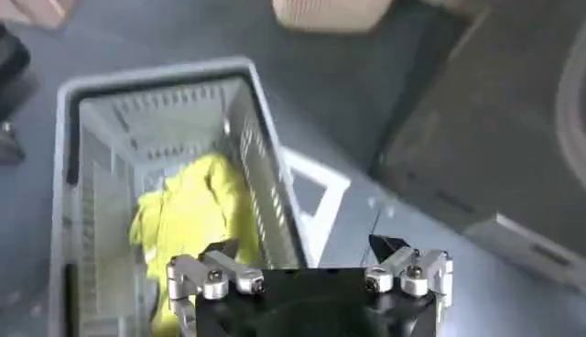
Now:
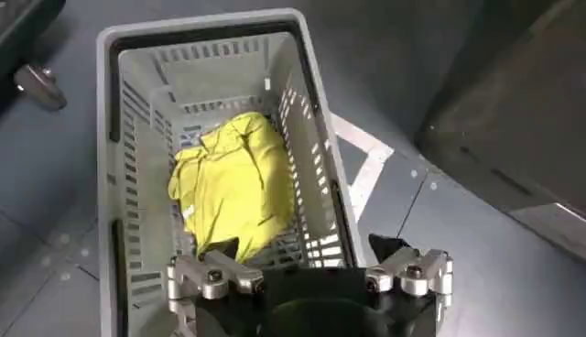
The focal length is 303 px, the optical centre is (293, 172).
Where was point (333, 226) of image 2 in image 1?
[291, 254]
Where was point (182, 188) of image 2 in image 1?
[144, 231]
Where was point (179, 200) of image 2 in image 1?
[140, 244]
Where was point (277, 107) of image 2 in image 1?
[238, 149]
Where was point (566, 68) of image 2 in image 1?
[472, 97]
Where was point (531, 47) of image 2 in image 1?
[444, 82]
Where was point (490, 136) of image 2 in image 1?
[430, 161]
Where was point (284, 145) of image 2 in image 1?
[245, 182]
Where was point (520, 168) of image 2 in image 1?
[460, 187]
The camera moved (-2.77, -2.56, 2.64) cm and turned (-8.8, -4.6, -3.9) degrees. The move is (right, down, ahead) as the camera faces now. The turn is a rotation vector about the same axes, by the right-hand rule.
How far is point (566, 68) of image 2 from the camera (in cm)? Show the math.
In image 1: (472, 97)
Lens distortion: small
Corrected for the turn = (472, 97) rotated by (8.8, 4.6, 3.9) degrees = (524, 54)
Disparity in x = 524 − 566 = -42 px
Pixels from centre = 524 − 293 = 231 px
Depth = (focal length × move right − pixels from centre × move ahead) ÷ disparity = (303 × (-2.77) − 231 × 2.64) ÷ (-42) = (-839.31 − 609.84) ÷ (-42) = -1449.15 ÷ (-42) = 34.5 cm
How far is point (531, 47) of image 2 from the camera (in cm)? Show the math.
In image 1: (444, 82)
Lens distortion: small
Corrected for the turn = (444, 82) rotated by (8.8, 4.6, 3.9) degrees = (494, 36)
Disparity in x = 494 − 531 = -37 px
Pixels from centre = 494 − 293 = 201 px
Depth = (focal length × move right − pixels from centre × move ahead) ÷ disparity = (303 × (-2.77) − 201 × 2.64) ÷ (-37) = (-839.31 − 530.64) ÷ (-37) = -1369.95 ÷ (-37) = 37.0 cm
